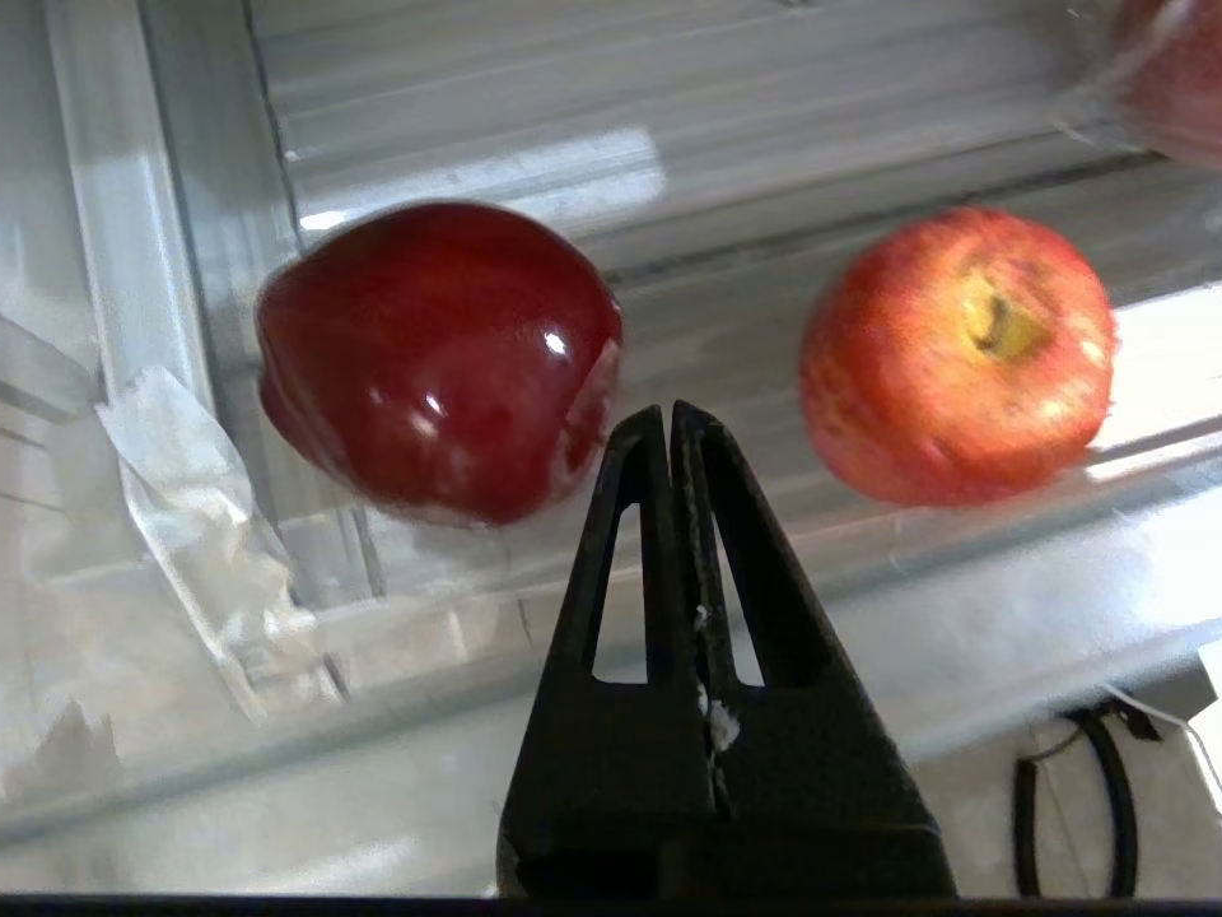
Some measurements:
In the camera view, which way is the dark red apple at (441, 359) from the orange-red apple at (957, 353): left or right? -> Left
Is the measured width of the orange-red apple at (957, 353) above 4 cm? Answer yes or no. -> Yes
